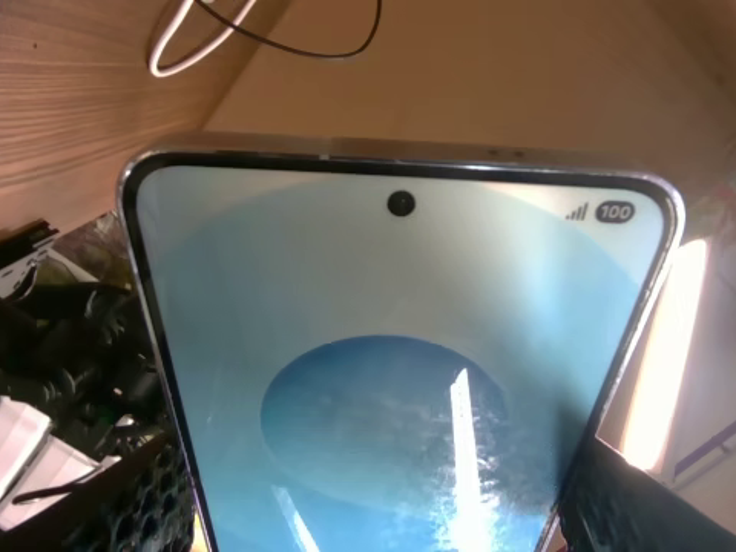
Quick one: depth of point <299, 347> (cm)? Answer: 7.5
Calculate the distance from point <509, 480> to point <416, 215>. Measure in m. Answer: 0.055
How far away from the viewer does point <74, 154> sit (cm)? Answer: 52.3
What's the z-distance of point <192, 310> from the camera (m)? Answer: 0.073
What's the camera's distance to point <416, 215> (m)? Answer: 0.063
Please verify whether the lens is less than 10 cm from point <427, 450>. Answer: Yes
